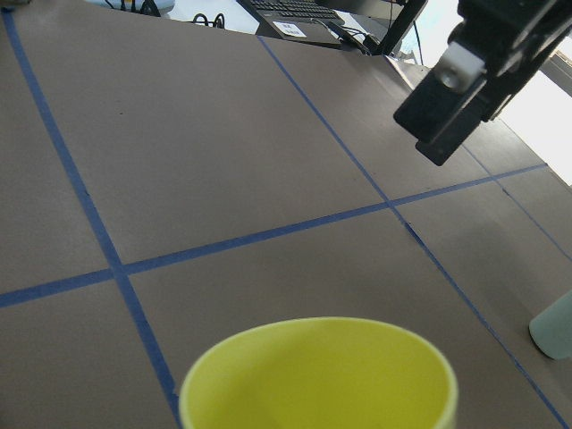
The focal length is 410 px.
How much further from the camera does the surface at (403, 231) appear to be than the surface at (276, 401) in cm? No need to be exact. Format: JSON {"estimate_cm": 43}
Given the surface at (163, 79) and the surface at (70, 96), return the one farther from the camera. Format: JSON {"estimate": "surface at (163, 79)"}
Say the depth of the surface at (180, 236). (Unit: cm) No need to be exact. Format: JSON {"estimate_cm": 38}
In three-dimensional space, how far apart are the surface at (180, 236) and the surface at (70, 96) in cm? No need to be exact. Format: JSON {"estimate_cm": 19}
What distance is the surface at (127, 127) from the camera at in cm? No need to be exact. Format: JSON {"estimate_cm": 44}
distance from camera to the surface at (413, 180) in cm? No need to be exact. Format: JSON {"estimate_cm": 69}
